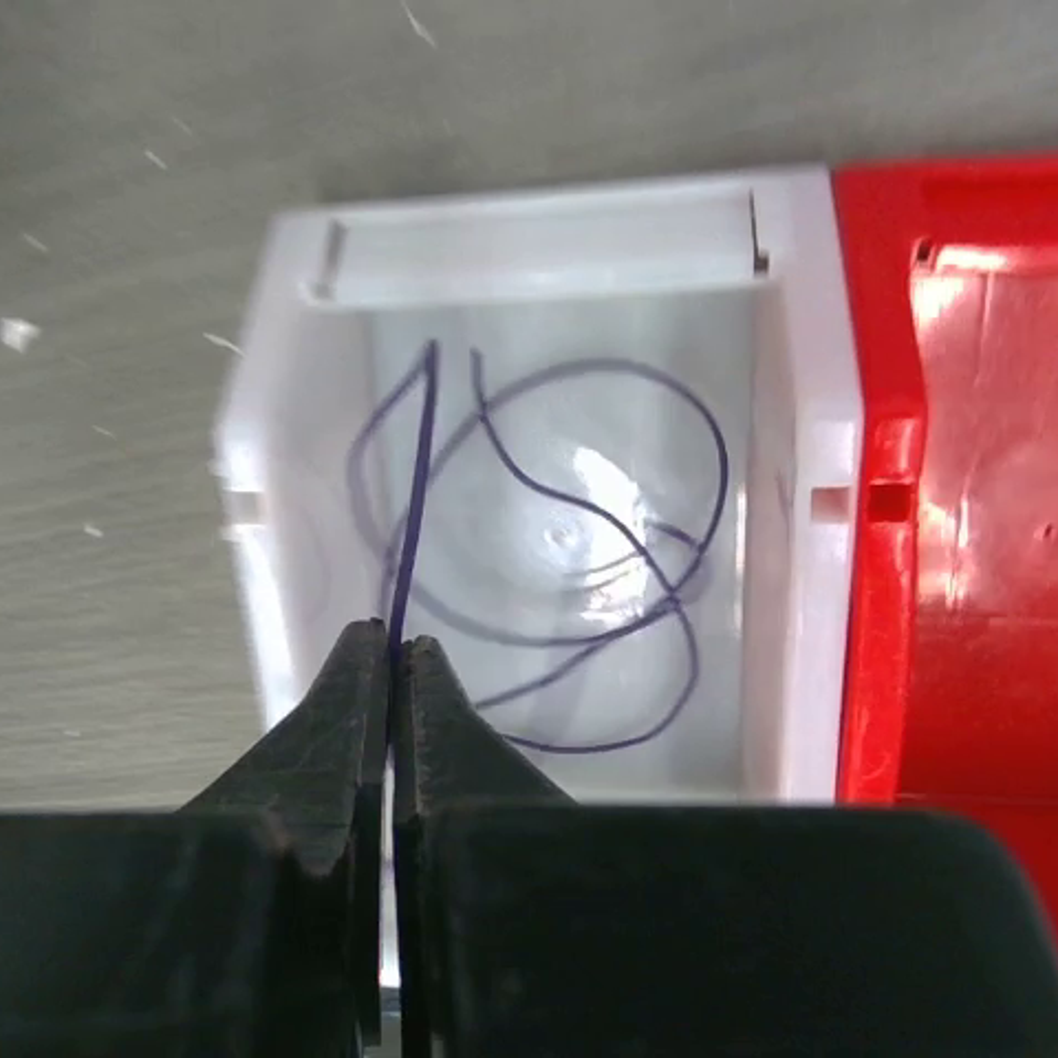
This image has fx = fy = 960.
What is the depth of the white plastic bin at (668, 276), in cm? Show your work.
True span ≈ 12.0 cm
Opposite edges: (221, 484), (856, 484)
Apparent span = 856 − 221 = 635 px
Depth = focal length × true span ÷ apparent span = 960 × 12.0 ÷ 635 = 18.1 cm
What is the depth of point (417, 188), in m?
0.242
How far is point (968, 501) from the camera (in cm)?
23.5
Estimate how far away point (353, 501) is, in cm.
23.8
